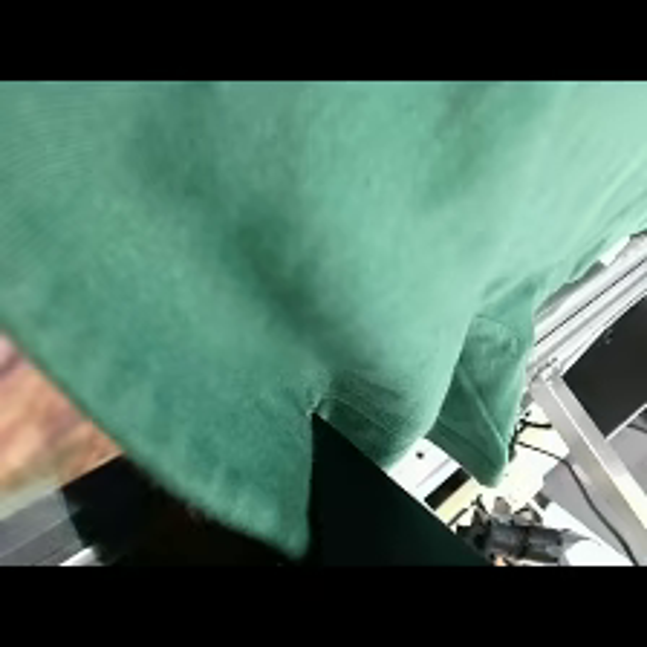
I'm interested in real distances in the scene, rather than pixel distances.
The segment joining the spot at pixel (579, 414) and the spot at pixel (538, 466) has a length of 425 mm.
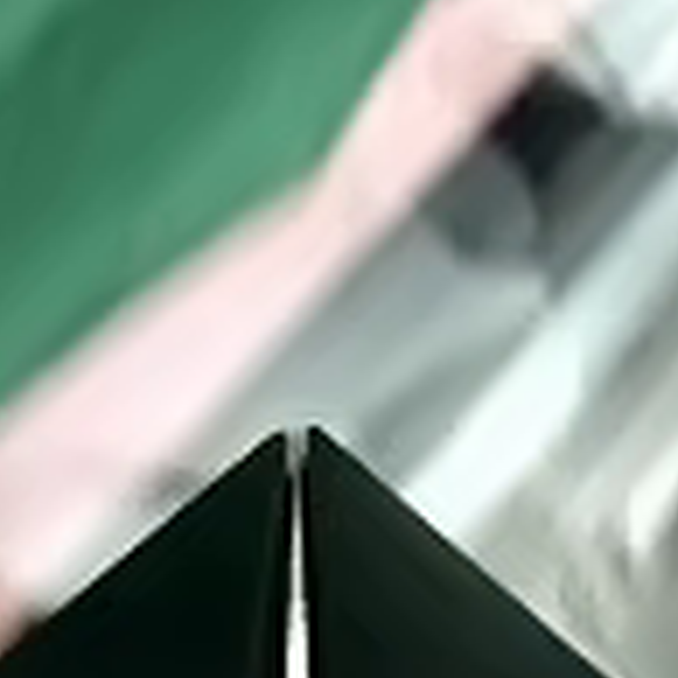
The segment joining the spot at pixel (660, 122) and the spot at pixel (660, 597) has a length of 157 mm.
